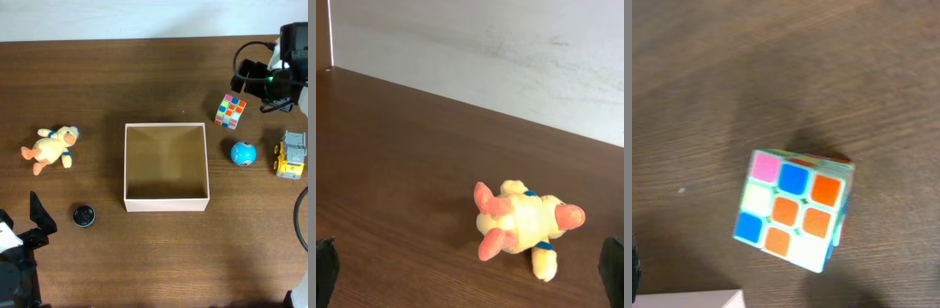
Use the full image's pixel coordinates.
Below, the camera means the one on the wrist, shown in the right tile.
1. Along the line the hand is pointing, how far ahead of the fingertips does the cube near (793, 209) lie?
approx. 6.8 centimeters
